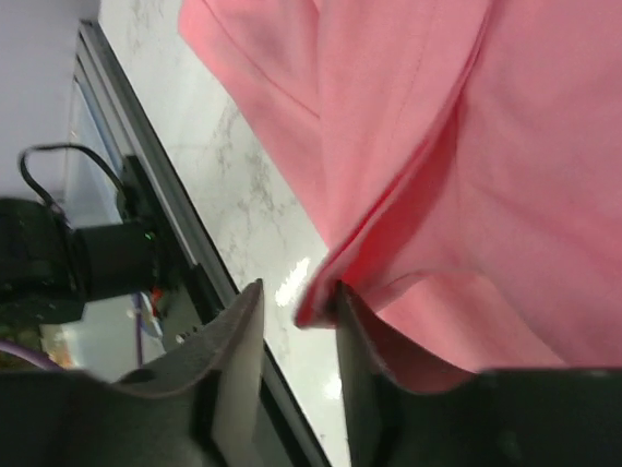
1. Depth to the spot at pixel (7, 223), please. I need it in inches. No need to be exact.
11 inches
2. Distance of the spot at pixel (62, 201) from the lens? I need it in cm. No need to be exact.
66 centimetres
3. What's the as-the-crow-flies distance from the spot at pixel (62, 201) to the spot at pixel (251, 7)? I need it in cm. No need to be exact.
58 centimetres
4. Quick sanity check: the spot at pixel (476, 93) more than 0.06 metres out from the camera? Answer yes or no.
yes
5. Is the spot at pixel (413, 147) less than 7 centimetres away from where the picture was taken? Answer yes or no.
no
